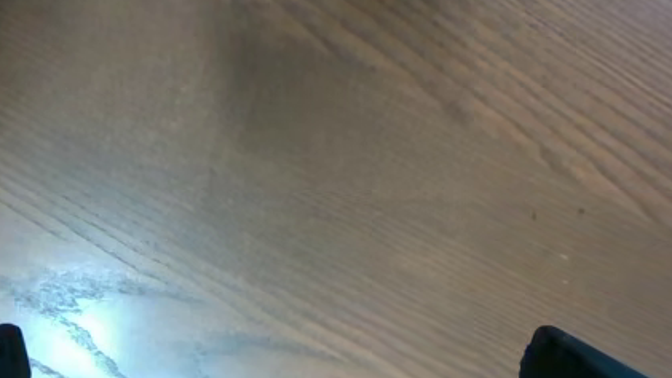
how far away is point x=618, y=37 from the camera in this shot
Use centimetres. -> 40.2 cm.
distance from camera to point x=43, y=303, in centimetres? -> Its depth is about 30.1 cm.
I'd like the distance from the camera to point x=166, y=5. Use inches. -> Estimated at 12.4 in.
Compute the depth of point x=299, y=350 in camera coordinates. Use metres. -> I'd say 0.345 m.
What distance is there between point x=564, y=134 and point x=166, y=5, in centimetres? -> Best guess: 29.1 cm.
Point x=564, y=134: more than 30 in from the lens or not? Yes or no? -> no
